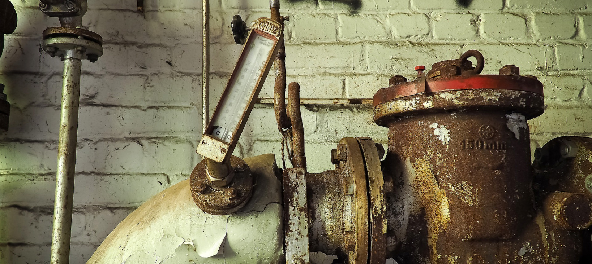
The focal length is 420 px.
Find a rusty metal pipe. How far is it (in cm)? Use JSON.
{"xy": [296, 125], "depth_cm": 90.7}
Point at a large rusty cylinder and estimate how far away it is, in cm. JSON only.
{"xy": [461, 166], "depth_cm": 84.8}
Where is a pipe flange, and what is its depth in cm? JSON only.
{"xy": [222, 193], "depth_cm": 79.9}
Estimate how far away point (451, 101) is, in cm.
83.3
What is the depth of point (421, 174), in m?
0.881
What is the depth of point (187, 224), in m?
0.840
